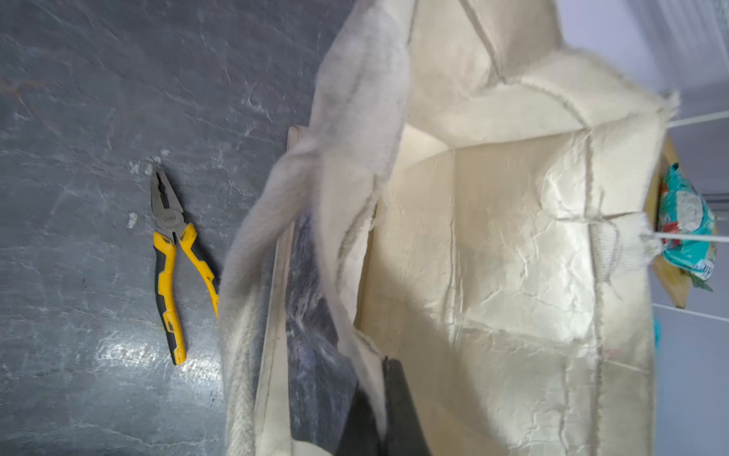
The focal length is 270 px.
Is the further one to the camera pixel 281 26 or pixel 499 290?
pixel 281 26

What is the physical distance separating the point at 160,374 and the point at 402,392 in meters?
0.306

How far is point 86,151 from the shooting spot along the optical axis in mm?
248

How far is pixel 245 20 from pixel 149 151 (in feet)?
0.554

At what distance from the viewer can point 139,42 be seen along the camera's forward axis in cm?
26.2

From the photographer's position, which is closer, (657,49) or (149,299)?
(149,299)

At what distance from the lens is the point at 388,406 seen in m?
0.073

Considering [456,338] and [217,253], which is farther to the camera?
[217,253]

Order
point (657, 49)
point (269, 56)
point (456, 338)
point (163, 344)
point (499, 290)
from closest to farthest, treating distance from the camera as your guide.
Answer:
point (499, 290), point (456, 338), point (163, 344), point (269, 56), point (657, 49)

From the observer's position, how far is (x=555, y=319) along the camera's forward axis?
201 mm

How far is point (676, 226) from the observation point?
39.8 cm

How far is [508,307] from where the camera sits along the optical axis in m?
0.225

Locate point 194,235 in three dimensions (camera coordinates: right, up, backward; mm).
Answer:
(-168, -7, -272)

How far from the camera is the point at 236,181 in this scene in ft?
0.986

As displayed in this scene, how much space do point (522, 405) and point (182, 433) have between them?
331mm

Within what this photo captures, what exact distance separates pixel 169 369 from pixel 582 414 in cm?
36.5

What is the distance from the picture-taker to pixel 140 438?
10.66 inches

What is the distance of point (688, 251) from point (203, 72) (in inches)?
29.35

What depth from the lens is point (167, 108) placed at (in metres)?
0.273

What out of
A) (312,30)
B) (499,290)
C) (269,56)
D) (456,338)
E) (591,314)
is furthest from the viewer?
(312,30)

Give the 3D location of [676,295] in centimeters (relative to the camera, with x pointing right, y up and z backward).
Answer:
(59.8, -12.1, -48.9)

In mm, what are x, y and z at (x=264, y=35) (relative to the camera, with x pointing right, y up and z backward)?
(-115, 207, -310)

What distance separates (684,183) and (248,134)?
0.658 meters
